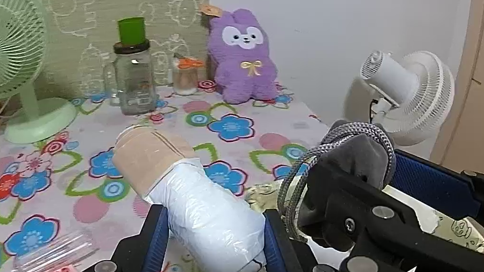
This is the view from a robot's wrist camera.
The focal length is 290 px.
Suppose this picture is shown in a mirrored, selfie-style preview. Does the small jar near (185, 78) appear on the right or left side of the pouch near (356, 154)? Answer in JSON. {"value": "right"}
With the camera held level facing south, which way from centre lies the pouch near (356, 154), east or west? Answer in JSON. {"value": "west"}
